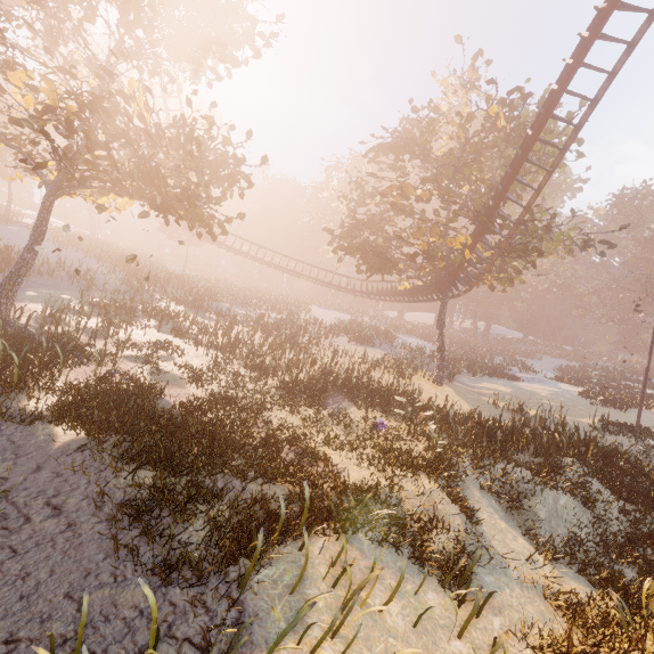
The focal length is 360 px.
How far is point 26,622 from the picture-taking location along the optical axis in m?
4.39

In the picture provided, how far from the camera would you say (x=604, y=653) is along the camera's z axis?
6.73 m

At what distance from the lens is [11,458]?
7252 millimetres

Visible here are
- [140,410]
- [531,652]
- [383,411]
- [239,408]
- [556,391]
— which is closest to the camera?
[531,652]

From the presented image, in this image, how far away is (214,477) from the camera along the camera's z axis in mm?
8507

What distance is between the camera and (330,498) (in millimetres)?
8521

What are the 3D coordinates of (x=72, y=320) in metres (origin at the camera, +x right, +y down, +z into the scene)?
(-11.78, -0.26, 16.55)

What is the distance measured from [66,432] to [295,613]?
685 centimetres

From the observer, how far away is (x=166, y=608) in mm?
5036

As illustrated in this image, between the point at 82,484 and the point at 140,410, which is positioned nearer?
the point at 82,484

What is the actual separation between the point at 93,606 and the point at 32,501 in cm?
266

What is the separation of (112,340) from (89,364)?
3476mm

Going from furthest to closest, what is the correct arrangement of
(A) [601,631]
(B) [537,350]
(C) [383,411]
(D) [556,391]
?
(B) [537,350], (D) [556,391], (C) [383,411], (A) [601,631]

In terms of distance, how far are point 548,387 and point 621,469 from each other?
19910 mm

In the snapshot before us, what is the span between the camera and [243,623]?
4861 millimetres

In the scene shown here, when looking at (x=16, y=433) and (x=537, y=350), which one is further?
(x=537, y=350)

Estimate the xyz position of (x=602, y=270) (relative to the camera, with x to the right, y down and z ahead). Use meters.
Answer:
(56.12, -11.37, 76.28)

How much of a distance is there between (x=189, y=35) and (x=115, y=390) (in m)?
12.3

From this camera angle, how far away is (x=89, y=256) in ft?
99.4

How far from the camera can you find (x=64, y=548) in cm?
556

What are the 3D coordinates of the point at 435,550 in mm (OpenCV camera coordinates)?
(2640, 5465, 8820)

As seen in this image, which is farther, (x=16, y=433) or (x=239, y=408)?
(x=239, y=408)

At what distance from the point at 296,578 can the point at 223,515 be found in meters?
1.91
